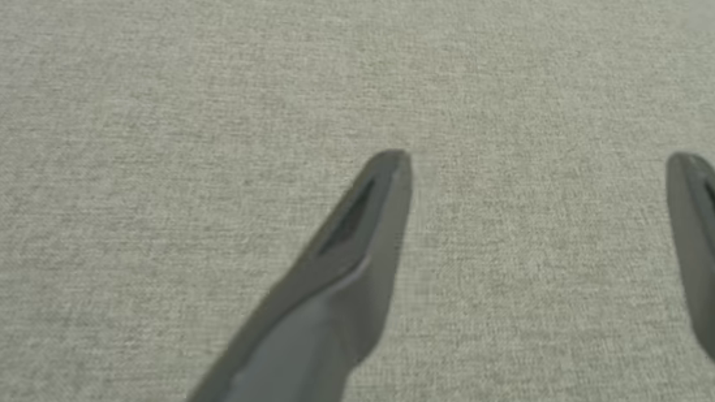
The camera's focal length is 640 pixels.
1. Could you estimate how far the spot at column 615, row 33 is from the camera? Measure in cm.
Around 28 cm.
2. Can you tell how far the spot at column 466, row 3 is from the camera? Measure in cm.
Roughly 30 cm.
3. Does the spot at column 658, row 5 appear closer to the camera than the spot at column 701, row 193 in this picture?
no
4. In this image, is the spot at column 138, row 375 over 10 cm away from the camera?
yes
